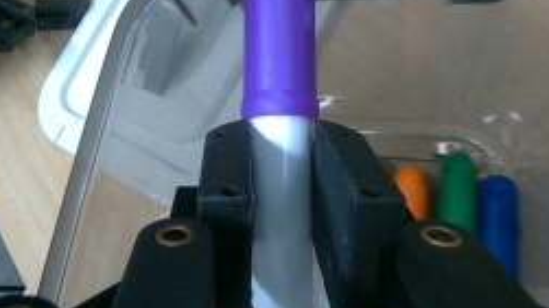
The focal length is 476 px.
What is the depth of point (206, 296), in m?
0.062
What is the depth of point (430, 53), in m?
0.259
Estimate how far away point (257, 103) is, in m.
0.107
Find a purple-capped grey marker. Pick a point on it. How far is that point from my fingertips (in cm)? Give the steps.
Where the fingertips would meet: at (270, 178), depth ≈ 11.2 cm
Purple-capped grey marker: at (278, 33), depth ≈ 10.8 cm
Ahead = object depth - fingertip depth = 10.8 - 11.2 = -0.4 cm
Right of the fingertips ≈ 0.2 cm
Down from the fingertips ≈ -3.3 cm
Distance = √(ahead² + right² + down²) = √((-0.4)² + 0.2² + (-3.3)²) = 3.3 cm
